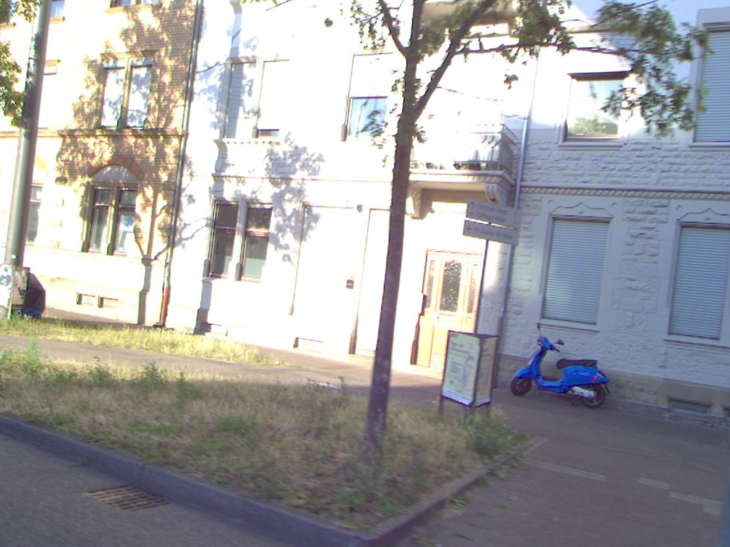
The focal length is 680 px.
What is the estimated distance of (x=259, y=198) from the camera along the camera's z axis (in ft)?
56.5

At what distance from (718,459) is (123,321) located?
47.9 feet

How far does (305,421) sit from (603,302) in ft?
26.2

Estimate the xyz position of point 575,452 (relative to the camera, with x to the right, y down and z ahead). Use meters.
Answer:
(2.58, 2.12, 8.32)

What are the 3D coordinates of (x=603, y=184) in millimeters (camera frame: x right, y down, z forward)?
(4662, -1673, 13554)

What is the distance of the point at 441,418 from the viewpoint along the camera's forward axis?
888cm

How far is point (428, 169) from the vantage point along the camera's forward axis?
49.9 feet

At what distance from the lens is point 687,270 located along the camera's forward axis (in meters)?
13.0

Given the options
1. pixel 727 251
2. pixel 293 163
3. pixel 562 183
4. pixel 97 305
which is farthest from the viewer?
pixel 97 305

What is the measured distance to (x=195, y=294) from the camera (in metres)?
17.9

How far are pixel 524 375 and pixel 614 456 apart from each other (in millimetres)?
4693

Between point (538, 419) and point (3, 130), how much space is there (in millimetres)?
19682

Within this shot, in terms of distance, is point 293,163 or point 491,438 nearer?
point 491,438

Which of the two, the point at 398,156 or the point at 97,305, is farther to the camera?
the point at 97,305

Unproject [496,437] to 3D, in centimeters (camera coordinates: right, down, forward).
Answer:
(142, 172, 734)

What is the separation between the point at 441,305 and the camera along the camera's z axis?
15.1 m

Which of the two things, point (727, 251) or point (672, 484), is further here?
point (727, 251)

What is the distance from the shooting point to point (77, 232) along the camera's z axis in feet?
65.2

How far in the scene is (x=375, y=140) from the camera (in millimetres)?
5825

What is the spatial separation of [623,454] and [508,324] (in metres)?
5.51

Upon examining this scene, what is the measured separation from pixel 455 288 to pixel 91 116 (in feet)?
38.5

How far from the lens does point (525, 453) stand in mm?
7905

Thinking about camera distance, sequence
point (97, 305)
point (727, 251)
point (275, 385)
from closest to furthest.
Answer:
point (275, 385), point (727, 251), point (97, 305)
